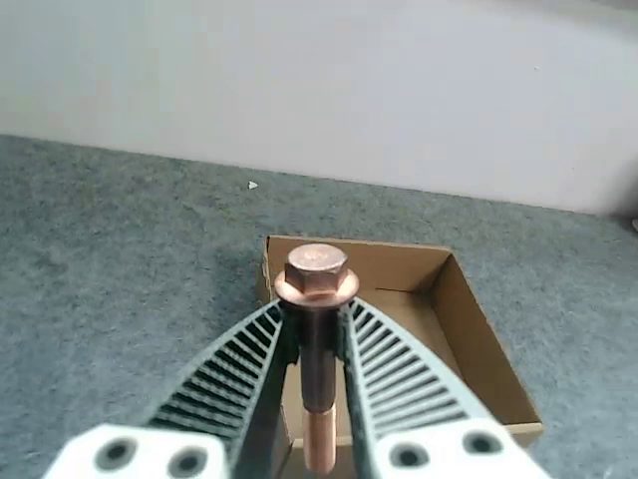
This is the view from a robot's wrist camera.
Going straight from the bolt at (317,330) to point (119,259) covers 11 inches.
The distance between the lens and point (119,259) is 13 inches.
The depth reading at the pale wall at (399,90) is 18 inches.
